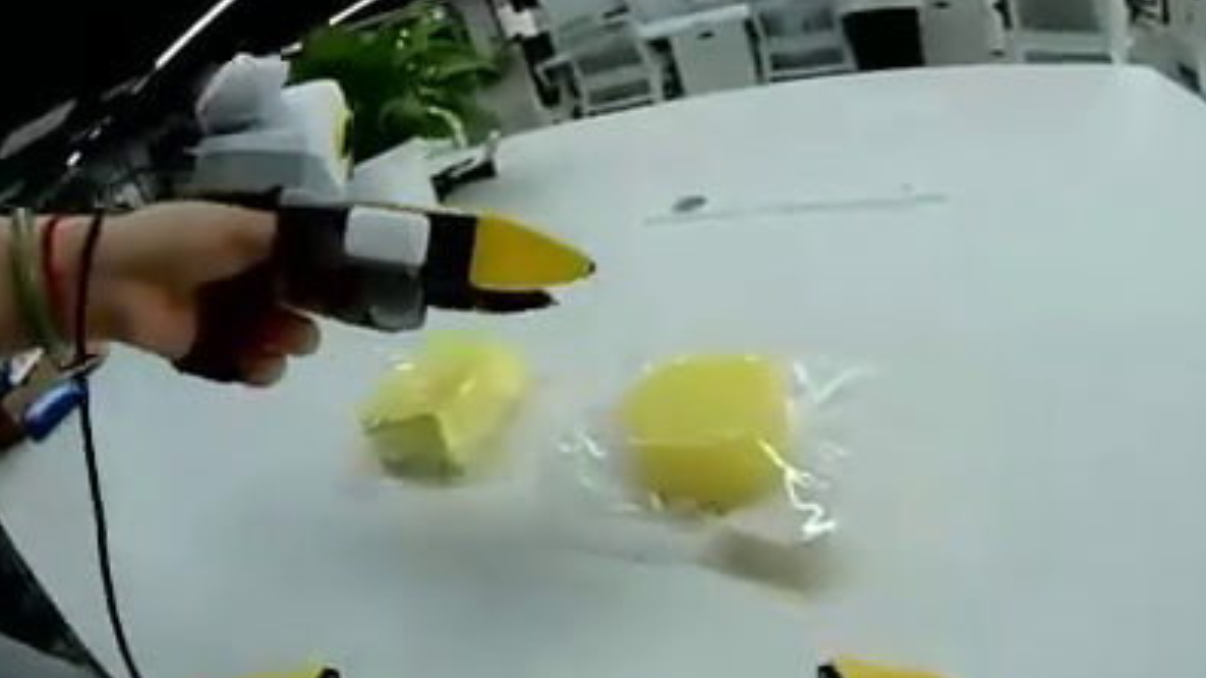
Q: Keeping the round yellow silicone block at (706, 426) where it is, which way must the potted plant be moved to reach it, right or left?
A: right
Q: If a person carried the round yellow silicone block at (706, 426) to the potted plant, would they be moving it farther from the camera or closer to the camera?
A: farther
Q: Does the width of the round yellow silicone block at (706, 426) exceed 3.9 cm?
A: yep
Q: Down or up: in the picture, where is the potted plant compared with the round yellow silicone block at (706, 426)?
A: up
